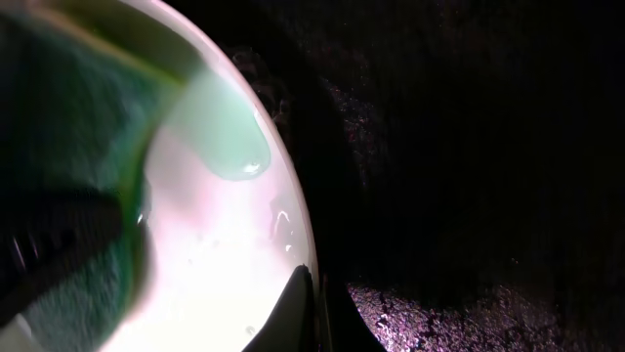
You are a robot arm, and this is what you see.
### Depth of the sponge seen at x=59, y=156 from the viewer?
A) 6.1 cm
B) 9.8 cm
B

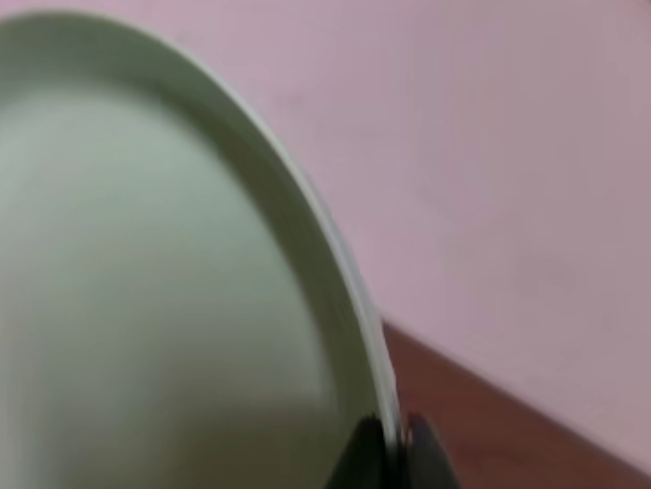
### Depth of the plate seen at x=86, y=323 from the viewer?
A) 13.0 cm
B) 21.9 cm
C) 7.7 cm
A

